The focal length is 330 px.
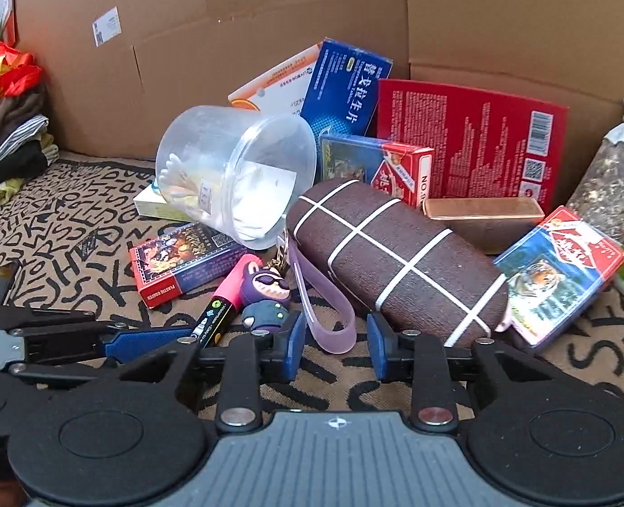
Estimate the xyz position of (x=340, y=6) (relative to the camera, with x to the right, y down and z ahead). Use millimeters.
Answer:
(20, -204, 223)

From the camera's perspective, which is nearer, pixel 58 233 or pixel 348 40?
pixel 348 40

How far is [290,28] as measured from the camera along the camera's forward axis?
0.252 metres

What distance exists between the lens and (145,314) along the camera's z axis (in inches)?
8.54

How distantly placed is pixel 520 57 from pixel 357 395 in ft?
0.830

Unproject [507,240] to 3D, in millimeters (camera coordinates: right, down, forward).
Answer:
(125, -7, 190)

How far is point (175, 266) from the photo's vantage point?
0.224 meters

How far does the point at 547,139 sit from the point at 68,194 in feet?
1.903

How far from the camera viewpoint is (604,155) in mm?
161

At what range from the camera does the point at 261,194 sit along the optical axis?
0.246 m

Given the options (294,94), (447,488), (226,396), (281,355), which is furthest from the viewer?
(294,94)

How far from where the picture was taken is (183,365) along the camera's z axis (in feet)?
0.255

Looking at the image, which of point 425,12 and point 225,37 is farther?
point 225,37

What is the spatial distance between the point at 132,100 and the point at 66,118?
286mm

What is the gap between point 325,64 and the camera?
0.759 feet

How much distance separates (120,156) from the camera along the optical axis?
485mm

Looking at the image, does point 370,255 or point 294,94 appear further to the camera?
point 294,94

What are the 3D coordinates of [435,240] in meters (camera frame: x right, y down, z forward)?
(0.064, -0.007, 0.167)

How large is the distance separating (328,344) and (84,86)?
1.885ft

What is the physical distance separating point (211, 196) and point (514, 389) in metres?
0.182

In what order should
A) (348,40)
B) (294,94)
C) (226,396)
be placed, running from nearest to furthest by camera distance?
(226,396) → (348,40) → (294,94)

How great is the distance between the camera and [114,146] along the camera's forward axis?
1.568ft

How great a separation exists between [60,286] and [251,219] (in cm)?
20.3
